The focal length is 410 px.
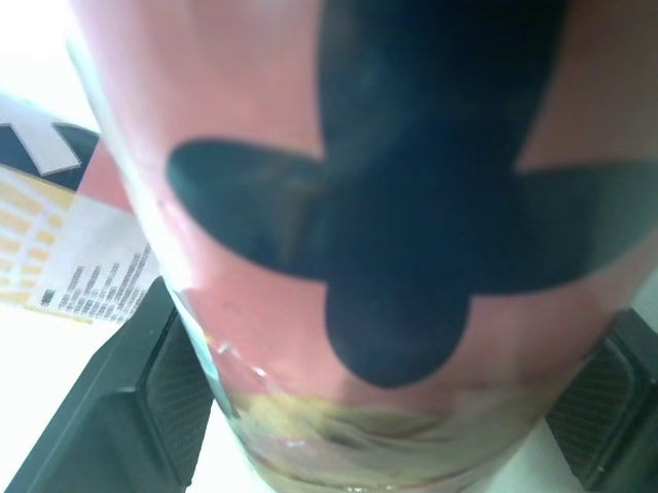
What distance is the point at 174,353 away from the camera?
0.06 m

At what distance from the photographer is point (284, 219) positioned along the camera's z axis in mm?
44

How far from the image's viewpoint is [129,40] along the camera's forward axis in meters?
0.04

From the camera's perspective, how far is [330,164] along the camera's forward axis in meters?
0.04

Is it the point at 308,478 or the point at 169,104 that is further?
the point at 308,478

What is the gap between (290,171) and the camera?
0.04m

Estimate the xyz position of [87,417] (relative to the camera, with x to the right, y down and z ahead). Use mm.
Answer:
(-32, 23, 53)

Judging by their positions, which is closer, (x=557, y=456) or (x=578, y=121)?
(x=578, y=121)

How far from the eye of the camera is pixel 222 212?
0.152 feet

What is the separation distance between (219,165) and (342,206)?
0.046 feet

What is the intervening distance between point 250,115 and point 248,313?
2.6cm

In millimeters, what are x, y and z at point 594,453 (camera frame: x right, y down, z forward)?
(42, 33, 63)

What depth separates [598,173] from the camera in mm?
43

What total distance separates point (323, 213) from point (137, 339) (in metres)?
0.04

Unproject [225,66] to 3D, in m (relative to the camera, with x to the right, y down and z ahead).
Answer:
(-0.010, -0.017, 0.037)

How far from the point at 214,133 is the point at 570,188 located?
38 mm

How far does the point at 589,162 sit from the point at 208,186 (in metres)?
0.04

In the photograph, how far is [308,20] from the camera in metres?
0.03

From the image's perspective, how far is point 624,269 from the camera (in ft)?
0.18

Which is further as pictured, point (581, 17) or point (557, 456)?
point (557, 456)
